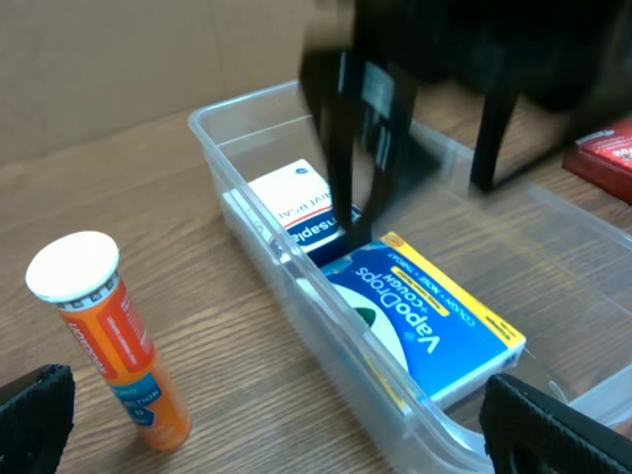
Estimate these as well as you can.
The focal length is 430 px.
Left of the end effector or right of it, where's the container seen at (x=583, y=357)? right
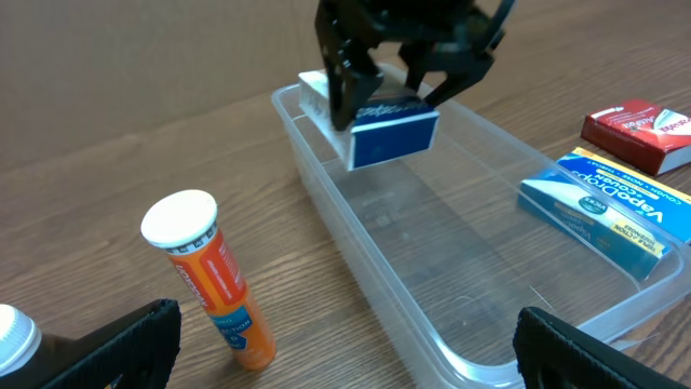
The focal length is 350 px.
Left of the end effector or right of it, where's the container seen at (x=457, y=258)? right
